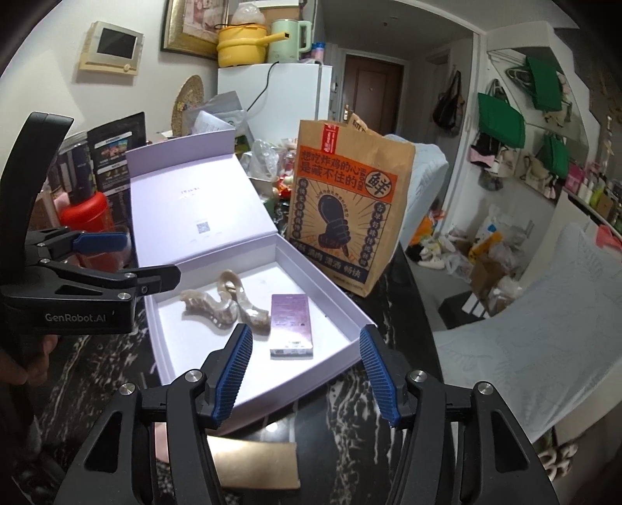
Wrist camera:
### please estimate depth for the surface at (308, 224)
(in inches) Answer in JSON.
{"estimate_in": 14.0}

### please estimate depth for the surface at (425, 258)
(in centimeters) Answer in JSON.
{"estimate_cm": 171.7}

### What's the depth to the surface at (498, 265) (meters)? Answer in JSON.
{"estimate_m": 1.330}

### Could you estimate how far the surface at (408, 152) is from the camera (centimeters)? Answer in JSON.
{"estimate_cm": 23.1}

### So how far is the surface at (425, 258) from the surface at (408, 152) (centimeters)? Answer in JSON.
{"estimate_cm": 169.8}

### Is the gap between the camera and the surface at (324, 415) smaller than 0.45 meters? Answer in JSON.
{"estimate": true}

